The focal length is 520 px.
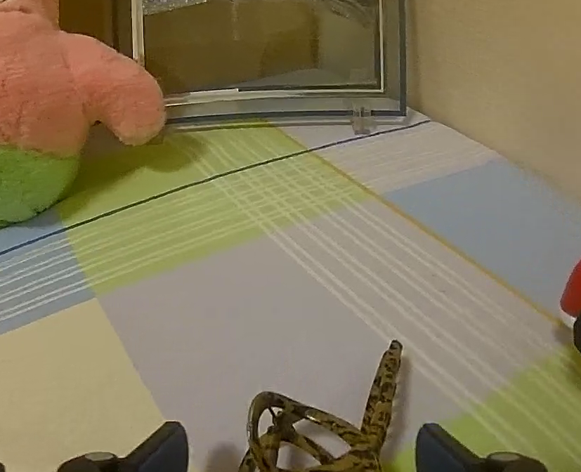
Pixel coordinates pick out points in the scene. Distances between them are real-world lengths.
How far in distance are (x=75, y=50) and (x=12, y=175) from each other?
0.082 m

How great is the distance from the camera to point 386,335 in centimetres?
22.4

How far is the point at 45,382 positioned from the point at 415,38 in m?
0.368

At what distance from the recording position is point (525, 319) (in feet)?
0.751

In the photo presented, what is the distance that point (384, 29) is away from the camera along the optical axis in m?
0.373

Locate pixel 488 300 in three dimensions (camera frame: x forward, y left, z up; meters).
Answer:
(0.240, -0.096, -0.030)

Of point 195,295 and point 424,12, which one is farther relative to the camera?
point 424,12

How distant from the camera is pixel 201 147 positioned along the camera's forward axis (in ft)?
1.214

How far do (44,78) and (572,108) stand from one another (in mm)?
324

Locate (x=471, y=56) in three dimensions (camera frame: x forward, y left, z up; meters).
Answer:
(0.366, -0.135, 0.139)

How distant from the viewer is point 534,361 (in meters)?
0.208

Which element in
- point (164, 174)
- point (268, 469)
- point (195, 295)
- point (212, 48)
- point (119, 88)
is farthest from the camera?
point (212, 48)

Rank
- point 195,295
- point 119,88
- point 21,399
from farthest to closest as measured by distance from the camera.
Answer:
point 119,88 > point 195,295 > point 21,399

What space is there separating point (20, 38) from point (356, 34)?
0.235 meters

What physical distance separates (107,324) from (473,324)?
0.555 ft

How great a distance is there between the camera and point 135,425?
0.187 m

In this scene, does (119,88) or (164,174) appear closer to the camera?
(119,88)

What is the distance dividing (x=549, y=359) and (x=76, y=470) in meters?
0.198

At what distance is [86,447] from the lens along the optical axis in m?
0.178

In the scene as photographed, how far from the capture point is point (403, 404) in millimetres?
194

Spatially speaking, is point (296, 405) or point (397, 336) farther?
point (397, 336)

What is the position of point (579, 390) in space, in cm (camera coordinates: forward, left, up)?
(19.3, -12.4, -6.3)

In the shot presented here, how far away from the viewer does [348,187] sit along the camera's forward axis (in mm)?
325
